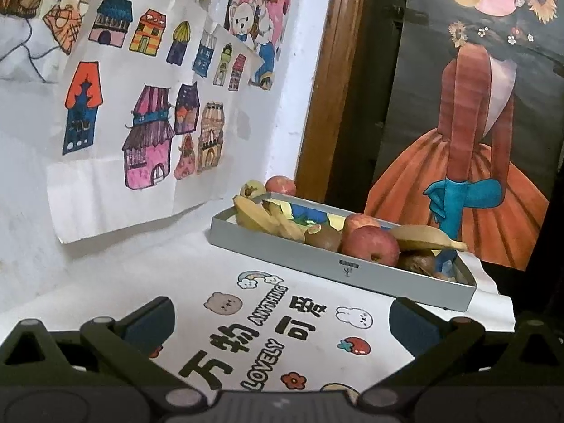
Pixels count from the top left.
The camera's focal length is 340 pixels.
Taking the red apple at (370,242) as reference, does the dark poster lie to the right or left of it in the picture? Right.
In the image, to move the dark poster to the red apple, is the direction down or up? Down.
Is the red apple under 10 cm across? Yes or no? Yes.
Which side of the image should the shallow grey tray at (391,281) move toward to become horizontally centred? Left.
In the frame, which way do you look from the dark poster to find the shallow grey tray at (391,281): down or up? Down.
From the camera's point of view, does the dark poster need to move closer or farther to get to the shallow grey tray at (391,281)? Closer.
